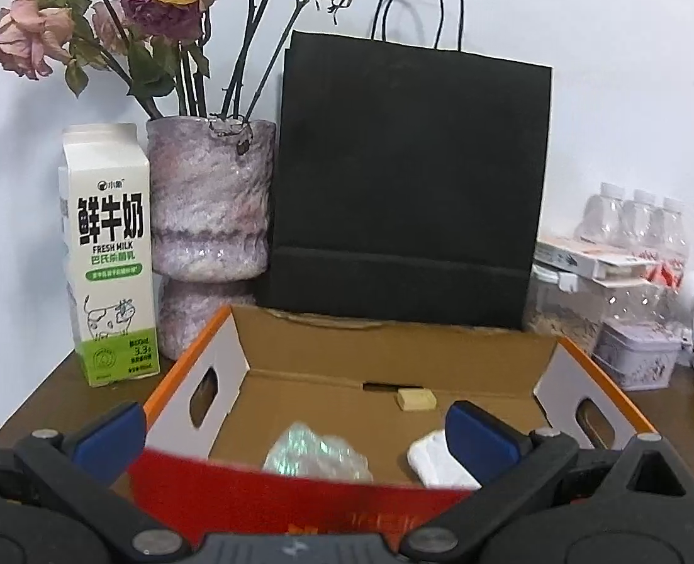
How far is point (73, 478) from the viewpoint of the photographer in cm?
6.9

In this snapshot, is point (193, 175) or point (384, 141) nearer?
point (193, 175)

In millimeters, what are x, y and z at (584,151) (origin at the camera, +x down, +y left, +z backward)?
(-166, -308, -533)

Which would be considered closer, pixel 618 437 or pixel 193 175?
pixel 618 437

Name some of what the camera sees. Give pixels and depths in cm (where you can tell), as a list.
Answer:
- white crumpled tissue (435,459): 30.9 cm
- crumpled clear wrapper (318,452)
- black paper bag (409,177): 41.4 cm
- milk carton (111,253): 35.7 cm
- small tan block (416,399): 40.7 cm

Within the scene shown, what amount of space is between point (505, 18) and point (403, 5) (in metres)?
0.127

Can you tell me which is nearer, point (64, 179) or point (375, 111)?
point (64, 179)

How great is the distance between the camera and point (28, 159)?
469 mm

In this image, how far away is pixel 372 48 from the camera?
1.266ft

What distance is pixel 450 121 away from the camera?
40.2cm

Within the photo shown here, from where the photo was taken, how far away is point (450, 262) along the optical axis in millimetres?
435

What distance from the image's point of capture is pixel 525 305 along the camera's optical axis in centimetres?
45.9

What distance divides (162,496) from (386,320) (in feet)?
0.900

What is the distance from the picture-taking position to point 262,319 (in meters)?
0.422

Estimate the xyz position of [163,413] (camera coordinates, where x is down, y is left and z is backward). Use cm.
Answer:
(7.7, 10.6, -25.1)

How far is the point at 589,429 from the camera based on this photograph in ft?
1.097

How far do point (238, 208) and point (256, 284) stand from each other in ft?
0.261
